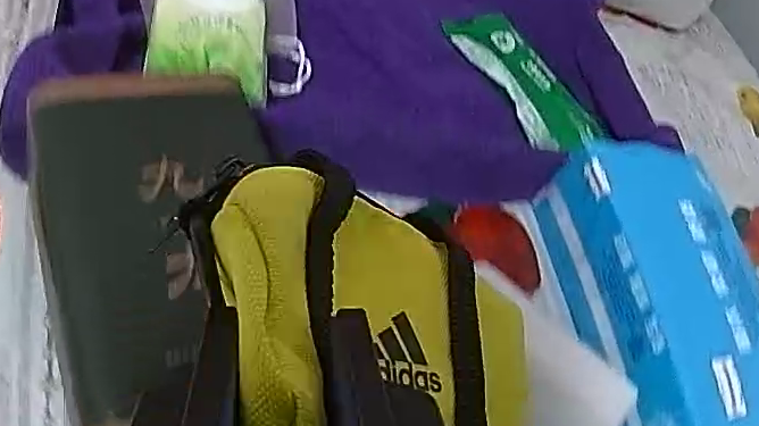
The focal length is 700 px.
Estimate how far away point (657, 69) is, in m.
0.483
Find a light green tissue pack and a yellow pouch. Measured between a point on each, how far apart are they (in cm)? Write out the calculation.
Light green tissue pack: at (209, 22), depth ≈ 31.2 cm
Yellow pouch: at (392, 273), depth ≈ 14.5 cm
Difference in the image plane ≈ 10.1 cm
Depth difference = 31.2 - 14.5 = 16.7 cm
Straight-line distance = √(difference in the image plane² + depth difference²) = √(10.1² + 16.7²) = 19.5 cm
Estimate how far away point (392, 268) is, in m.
0.145
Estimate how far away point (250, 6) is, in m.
0.326
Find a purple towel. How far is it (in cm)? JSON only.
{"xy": [410, 139], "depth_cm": 30.1}
